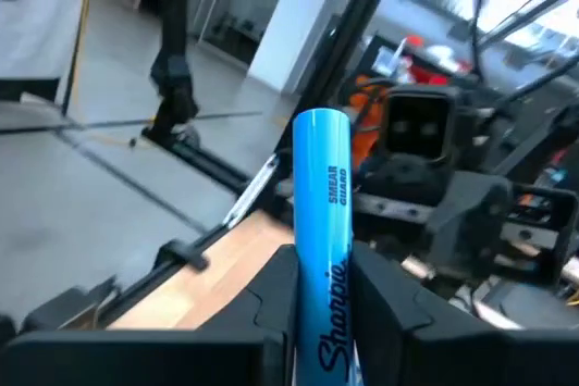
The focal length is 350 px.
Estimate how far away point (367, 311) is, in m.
0.08
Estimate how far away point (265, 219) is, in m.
0.64
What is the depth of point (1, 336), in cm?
51.1
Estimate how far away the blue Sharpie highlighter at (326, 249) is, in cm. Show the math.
True size ~ 1.5 cm
Opposite edges: (296, 250), (351, 249)
Size in pixels = sqrt((351 - 296)**2 + (250 - 249)**2) = 55 px
Depth = focal length * true size / size in pixels = 350 * 1.5 / 55 = 9.5 cm
